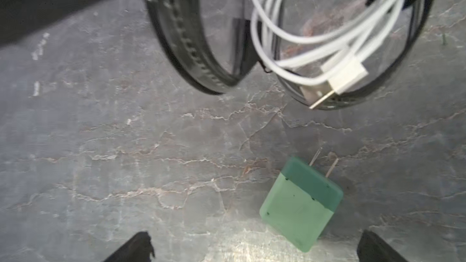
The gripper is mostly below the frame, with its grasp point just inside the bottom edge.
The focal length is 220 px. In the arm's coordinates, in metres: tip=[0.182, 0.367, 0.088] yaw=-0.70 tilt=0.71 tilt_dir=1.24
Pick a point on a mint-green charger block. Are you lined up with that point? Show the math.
Mint-green charger block: pixel (299, 205)
Spot straight below the gripper: (278, 218)
Offset right in the picture ~ 0.015 m
Offset up in the picture ~ 0.009 m
Picture right, in the arm's axes = (cos(yaw), sin(yaw)) = (cos(-0.70), sin(-0.70)) = (0.765, -0.644)
Picture up, in the arm's axes = (-sin(yaw), cos(yaw)) = (0.644, 0.765)
Move = offset right * picture right + offset up * picture up = 0.015 * (0.765, -0.644) + 0.009 * (0.644, 0.765) = (0.017, -0.003) m
New position = tip + move = (0.182, 0.367) + (0.017, -0.003) = (0.199, 0.364) m
Length of the move = sqrt(0.017**2 + (-0.003)**2) = 0.017 m
Lined up (within 0.02 m)? 0.017 < 0.02, so yes
